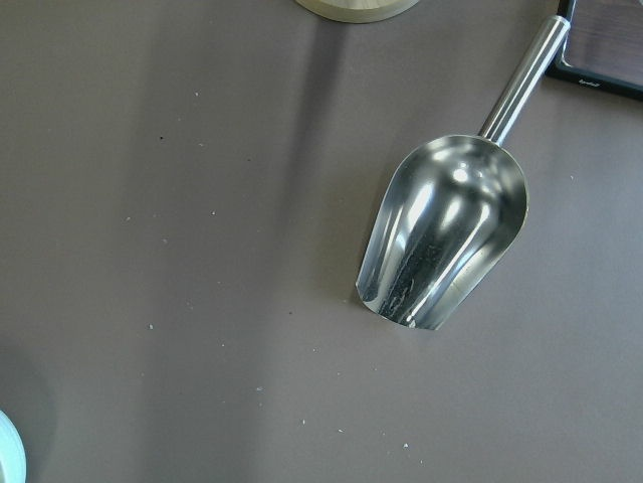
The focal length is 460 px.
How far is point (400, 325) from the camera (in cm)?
36.0
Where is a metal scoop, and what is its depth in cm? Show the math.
Location: (442, 236)
Opposite edges: (440, 137), (527, 212)
Apparent size = sqrt((527 - 440)^2 + (212 - 137)^2) = 115 px
Actual size ≈ 7.9 cm
Distance = focal length * actual size / apparent size = 460 * 7.9 / 115 = 31.6 cm
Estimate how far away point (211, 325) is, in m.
0.357
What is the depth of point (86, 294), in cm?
35.5
